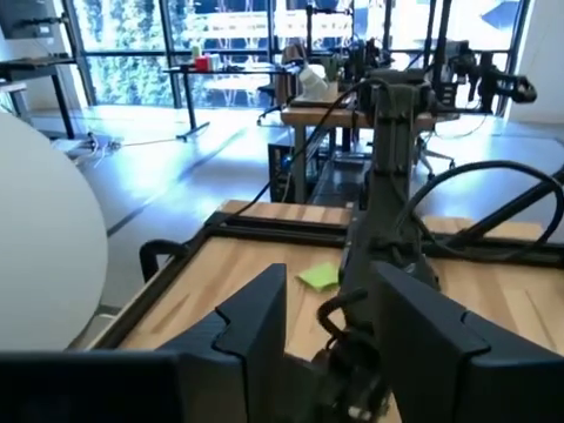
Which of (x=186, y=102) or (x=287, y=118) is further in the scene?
(x=186, y=102)

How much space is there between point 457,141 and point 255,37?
2609 mm

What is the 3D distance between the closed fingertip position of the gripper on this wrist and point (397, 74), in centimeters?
43.0

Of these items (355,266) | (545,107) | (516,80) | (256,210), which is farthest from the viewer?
(545,107)

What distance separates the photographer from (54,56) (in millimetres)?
3759

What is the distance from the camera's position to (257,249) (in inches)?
31.25

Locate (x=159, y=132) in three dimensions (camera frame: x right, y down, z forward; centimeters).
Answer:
(-150.8, -97.7, 475.2)

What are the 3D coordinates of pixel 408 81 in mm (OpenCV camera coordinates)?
(153, -157, 456)

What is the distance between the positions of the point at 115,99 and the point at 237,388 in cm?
591.9

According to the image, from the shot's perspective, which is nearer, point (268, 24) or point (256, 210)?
point (256, 210)

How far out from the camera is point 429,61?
2.33 m

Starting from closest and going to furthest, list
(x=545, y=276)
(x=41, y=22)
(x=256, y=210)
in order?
(x=545, y=276) → (x=256, y=210) → (x=41, y=22)

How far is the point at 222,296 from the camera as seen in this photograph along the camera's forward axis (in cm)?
66.2

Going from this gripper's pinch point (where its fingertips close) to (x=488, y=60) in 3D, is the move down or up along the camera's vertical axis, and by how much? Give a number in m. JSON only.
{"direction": "up", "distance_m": 0.770}

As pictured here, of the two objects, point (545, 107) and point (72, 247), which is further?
point (545, 107)

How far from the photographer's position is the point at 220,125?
510.3 cm

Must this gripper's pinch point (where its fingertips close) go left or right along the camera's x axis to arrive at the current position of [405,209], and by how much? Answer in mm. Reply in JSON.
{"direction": "right", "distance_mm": 102}

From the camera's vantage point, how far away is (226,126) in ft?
16.71

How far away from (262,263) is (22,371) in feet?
2.35

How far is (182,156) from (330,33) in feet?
7.01

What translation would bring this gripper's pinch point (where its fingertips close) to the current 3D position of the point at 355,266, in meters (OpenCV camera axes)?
(0.038, 0.019, 0.159)

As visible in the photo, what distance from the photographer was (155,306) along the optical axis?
64.6 cm

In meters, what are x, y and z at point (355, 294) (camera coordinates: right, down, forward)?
(0.048, 0.054, 0.246)

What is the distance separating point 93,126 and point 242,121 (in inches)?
73.88

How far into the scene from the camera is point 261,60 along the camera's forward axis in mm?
4595

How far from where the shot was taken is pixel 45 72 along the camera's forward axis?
11.843 ft

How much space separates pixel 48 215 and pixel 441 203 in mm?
2960
